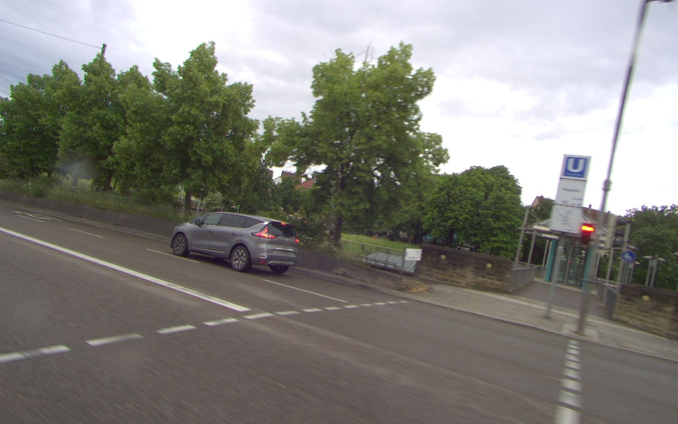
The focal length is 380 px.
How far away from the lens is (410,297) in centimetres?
1139

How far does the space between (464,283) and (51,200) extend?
93.5ft

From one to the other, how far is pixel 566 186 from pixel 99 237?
55.1 feet

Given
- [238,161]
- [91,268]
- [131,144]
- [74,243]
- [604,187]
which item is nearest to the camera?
[91,268]

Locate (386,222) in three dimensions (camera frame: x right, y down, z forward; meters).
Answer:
(1.93, 0.40, 15.44)

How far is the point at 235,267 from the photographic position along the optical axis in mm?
12441

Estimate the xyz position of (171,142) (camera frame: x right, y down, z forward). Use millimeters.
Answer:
(-7922, -3160, 18474)

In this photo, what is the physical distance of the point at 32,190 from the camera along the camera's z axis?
2963cm

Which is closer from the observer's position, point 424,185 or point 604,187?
point 604,187

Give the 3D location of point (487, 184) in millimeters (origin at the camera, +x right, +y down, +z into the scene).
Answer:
(29646, -5271, 75248)

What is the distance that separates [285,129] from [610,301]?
1569 centimetres

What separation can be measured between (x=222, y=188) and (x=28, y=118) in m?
19.7

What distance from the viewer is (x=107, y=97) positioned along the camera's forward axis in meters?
27.0

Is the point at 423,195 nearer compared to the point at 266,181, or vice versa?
the point at 423,195

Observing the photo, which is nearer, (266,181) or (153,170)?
(153,170)

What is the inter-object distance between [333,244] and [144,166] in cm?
1258

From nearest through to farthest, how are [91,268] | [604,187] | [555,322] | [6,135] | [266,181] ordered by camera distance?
[91,268] < [604,187] < [555,322] < [6,135] < [266,181]

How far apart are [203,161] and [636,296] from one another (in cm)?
1877

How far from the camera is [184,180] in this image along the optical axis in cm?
2082

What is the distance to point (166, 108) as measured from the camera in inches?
736

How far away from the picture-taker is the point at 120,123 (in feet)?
82.0

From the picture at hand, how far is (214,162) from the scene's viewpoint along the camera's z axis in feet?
65.3

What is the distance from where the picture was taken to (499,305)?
40.3 ft
